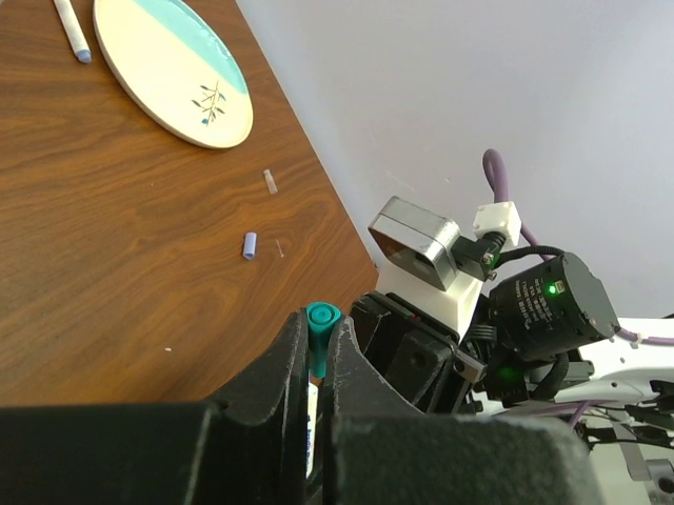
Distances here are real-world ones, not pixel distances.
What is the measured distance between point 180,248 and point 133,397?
0.145 m

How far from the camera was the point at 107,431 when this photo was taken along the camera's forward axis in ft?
0.105

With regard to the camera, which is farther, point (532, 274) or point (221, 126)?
point (221, 126)

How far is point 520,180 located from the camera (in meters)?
0.659

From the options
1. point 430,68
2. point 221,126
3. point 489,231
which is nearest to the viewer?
point 489,231

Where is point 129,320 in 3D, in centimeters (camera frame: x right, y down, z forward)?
(-17.5, 5.3, 33.2)

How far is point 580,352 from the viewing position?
33.1cm

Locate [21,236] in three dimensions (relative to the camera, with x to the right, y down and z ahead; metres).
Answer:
(-0.229, -0.014, 0.288)

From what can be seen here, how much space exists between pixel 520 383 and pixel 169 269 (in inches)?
12.42

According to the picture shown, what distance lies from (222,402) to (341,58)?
2.364ft

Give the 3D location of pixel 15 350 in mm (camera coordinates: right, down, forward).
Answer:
(-213, 62, 263)

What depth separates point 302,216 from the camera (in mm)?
606

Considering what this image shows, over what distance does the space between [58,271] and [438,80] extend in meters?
0.582

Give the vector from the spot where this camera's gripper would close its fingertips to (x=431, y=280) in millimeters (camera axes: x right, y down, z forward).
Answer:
(53, -12, 64)

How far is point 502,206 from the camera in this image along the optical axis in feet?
0.661

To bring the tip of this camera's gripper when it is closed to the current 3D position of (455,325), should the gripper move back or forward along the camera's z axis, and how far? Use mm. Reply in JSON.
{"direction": "forward", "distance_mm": 66}

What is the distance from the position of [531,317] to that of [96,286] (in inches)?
12.46

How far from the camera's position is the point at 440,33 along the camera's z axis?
624mm

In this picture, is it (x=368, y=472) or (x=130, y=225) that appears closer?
(x=368, y=472)

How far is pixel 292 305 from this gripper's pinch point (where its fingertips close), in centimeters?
37.3

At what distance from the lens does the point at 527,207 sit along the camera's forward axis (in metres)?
0.673

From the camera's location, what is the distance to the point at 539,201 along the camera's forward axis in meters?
0.661

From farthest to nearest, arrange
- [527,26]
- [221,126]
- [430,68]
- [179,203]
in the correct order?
[430,68] → [527,26] → [221,126] → [179,203]

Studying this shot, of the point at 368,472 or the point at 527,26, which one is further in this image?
the point at 527,26

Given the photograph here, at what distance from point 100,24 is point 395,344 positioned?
1.375 feet

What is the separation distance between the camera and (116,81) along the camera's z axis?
40.4 cm

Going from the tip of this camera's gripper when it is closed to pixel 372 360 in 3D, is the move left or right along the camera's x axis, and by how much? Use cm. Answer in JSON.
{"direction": "right", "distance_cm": 2.4}
